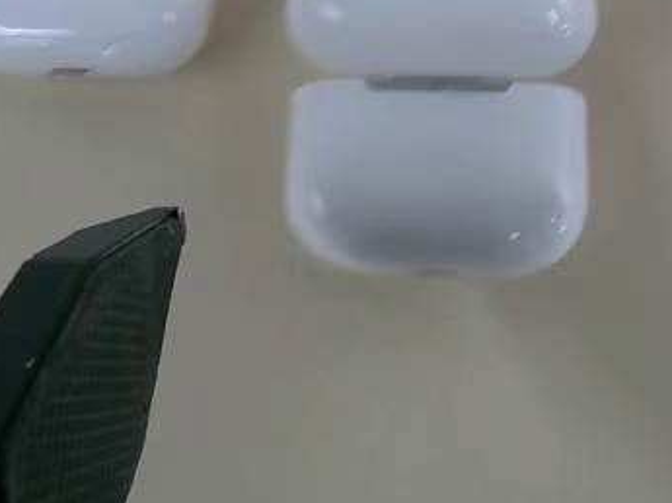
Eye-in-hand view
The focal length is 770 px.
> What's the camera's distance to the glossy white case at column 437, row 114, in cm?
About 11.1 cm
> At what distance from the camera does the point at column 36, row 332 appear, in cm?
About 6.8 cm
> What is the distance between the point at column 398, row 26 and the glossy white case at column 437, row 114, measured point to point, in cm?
About 1.6 cm
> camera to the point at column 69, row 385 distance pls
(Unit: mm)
About 70 mm
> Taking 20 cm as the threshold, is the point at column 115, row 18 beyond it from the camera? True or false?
False
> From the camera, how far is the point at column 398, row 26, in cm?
About 11.4 cm
